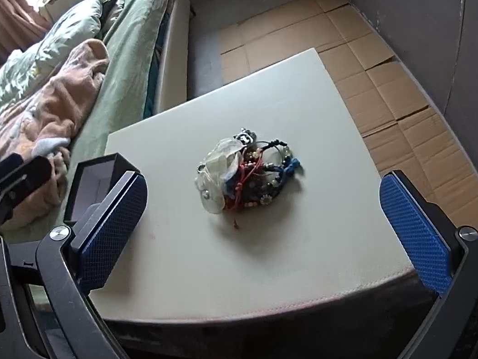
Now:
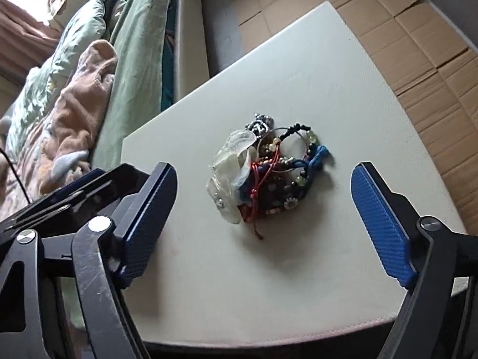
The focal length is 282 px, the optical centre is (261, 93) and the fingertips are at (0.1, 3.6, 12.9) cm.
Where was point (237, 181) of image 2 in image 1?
[226, 176]
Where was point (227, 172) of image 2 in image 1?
[216, 169]
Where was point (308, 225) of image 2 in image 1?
[278, 218]
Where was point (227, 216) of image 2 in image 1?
[209, 206]
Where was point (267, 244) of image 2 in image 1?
[241, 232]
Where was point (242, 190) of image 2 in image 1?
[228, 184]
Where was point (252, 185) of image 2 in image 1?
[237, 180]
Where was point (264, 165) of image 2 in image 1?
[249, 166]
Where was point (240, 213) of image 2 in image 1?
[224, 202]
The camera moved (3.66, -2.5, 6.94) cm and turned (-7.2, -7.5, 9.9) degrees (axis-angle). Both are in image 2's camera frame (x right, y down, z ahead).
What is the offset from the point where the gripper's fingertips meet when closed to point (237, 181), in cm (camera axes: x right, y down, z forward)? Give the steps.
In image 1: (226, 176)
Lens distortion: small
Corrected for the turn = (226, 176) rotated by (7.2, 7.5, -9.9) degrees = (275, 140)
Disparity in y = 140 - 181 = -41 px
Pixels from centre = 140 - 93 = 47 px
Depth = (focal length · move down - pixels from centre · move ahead) / disparity = (282 · (-2.5) - 47 · 6.94) / (-41) = (-705 - 326.18) / (-41) = -1031.18 / (-41) = 25.2 cm
Right of the camera ≈ -2.2 cm
Down from the camera ≈ 8.1 cm
Offset = (right, down, depth) - fingertips = (-2.2, 8.1, 25.2) - (0.1, 3.6, 12.9) = (-2.3, 4.5, 12.3) cm
Between the fingers? no
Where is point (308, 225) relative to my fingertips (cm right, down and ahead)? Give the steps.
In image 1: (278, 218)
Lens distortion: large, but it mostly cancels out here
Corrected for the turn = (278, 218) rotated by (7.2, 7.5, -9.9) degrees = (332, 172)
Disparity in y = 172 - 225 = -53 px
Pixels from centre = 172 - 93 = 79 px
Depth = (focal length · move down - pixels from centre · move ahead) / disparity = (282 · (-2.5) - 79 · 6.94) / (-53) = (-705 - 548.26) / (-53) = -1253.26 / (-53) = 23.6 cm
Right of the camera ≈ 4.4 cm
Down from the camera ≈ 12.1 cm
Offset = (right, down, depth) - fingertips = (4.4, 12.1, 23.6) - (0.1, 3.6, 12.9) = (4.3, 8.5, 10.7) cm
Between the fingers? no
